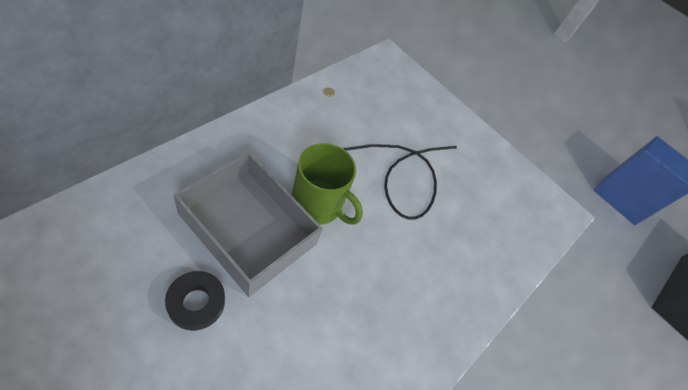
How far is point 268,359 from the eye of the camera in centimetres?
52.3

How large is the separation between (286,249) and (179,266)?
5.55 inches

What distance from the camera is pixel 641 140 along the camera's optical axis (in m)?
2.129

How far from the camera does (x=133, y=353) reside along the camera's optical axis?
0.496m

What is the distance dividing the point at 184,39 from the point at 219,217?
18.99 inches

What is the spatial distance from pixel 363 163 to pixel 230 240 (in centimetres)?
25.3

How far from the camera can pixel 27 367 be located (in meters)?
0.467

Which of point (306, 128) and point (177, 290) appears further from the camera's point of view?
point (306, 128)

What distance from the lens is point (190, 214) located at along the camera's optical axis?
548 mm

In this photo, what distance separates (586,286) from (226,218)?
1.492m

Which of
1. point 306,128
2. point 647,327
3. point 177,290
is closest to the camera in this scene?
point 177,290

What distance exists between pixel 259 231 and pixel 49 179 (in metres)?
0.601

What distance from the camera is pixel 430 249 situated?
0.653 m

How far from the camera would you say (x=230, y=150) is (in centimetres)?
67.1

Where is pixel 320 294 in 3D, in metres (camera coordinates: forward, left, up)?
(0.579, 0.031, -0.134)

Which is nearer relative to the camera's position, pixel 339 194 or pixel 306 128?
pixel 339 194

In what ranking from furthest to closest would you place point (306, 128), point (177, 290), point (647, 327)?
point (647, 327) → point (306, 128) → point (177, 290)

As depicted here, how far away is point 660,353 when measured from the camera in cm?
151.9

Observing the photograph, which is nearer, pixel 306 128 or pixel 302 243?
pixel 302 243

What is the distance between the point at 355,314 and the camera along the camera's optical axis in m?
0.575

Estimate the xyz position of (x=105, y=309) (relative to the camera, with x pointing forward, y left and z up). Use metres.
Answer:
(0.513, 0.285, -0.137)

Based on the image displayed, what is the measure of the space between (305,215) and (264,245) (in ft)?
0.235

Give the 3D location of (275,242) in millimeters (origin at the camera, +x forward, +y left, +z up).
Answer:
(602, 96, -66)
